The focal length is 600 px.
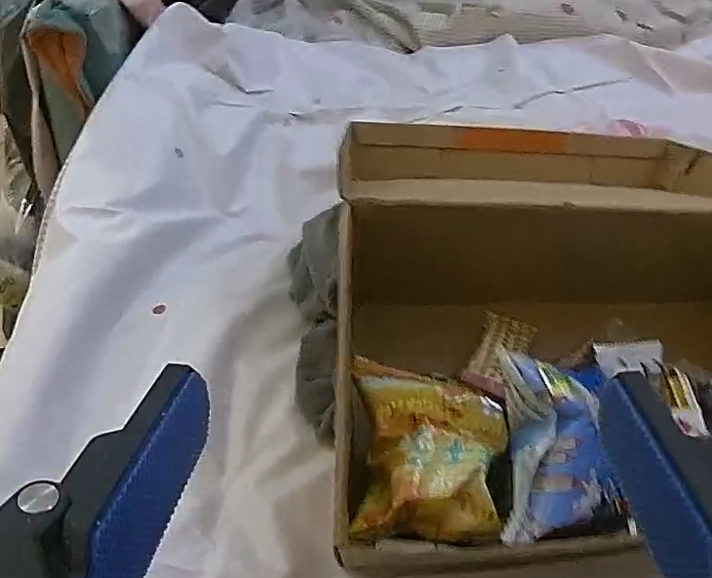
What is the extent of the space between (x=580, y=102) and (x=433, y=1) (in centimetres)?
40.4

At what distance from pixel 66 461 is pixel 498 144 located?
1.336ft

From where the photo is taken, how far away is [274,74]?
0.71 meters

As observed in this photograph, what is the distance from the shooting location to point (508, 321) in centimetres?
38.9

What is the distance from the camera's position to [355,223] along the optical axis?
0.33 metres

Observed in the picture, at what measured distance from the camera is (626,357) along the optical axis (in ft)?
1.09

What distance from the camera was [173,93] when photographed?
553 mm

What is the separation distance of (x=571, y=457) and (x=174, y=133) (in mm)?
446

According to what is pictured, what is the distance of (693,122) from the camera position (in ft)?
2.15

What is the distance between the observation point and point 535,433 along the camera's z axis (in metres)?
0.27

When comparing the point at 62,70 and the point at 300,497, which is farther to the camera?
the point at 62,70

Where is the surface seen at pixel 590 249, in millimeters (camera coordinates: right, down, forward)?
(143, -23, 347)

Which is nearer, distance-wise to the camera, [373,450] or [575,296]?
[373,450]

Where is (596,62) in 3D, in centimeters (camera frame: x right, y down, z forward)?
(37.4, -34.8, 83.6)

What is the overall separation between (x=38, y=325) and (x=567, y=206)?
358mm

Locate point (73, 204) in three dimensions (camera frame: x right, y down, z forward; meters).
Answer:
(-0.231, -0.063, 0.449)

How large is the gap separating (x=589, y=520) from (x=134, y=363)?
0.31m

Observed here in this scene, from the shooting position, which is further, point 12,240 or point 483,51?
point 483,51

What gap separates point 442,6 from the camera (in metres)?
0.94

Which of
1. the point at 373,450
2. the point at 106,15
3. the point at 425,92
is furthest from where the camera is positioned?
the point at 425,92

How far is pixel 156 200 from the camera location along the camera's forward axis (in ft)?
1.59

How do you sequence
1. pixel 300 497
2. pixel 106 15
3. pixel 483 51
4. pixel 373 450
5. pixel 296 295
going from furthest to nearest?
pixel 483 51 → pixel 106 15 → pixel 296 295 → pixel 300 497 → pixel 373 450

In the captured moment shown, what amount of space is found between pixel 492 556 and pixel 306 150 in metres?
0.47
